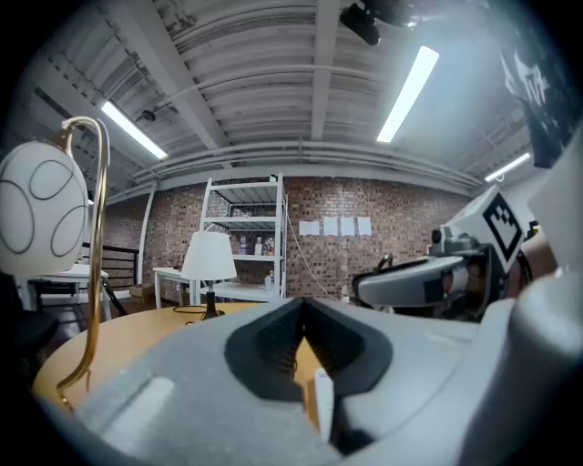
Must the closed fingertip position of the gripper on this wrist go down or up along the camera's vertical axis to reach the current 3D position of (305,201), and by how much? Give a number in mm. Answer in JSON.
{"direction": "up", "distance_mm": 487}

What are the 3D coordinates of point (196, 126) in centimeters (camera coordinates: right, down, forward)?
(-117.1, -125.6, 116.7)

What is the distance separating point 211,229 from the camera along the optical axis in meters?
1.912

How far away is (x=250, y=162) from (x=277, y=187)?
1.075m

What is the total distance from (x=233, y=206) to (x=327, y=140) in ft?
5.886

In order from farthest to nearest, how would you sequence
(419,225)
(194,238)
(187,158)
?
(419,225) → (187,158) → (194,238)

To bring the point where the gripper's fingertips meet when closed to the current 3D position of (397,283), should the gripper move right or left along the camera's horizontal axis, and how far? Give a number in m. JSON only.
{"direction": "right", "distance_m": 0.076}

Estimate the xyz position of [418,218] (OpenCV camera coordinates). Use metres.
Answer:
(2.117, -0.209, 1.850)

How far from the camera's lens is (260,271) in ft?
5.864

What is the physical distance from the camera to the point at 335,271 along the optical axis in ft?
5.802

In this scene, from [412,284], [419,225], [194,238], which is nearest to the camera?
[412,284]

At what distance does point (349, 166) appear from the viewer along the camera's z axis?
2.039 m

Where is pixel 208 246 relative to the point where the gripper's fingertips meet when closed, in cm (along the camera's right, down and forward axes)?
(-29.7, -0.3, 29.9)

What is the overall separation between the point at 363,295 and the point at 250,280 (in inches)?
74.83

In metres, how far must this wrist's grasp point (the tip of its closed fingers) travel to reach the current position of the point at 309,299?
0.007

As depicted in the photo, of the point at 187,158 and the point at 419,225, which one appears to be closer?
the point at 187,158

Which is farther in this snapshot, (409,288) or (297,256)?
(297,256)

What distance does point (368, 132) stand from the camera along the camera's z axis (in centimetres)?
163.0

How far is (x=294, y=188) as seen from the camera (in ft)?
6.566

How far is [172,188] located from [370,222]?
3.571 meters

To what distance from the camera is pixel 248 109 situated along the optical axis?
134.1cm

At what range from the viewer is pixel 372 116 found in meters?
1.345

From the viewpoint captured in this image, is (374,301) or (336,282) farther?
(336,282)

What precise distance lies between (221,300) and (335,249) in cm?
172.8

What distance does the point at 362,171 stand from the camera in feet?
6.614

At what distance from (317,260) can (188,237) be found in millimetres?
2070

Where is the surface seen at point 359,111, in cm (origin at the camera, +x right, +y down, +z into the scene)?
(83.5, -155.0, 132.0)
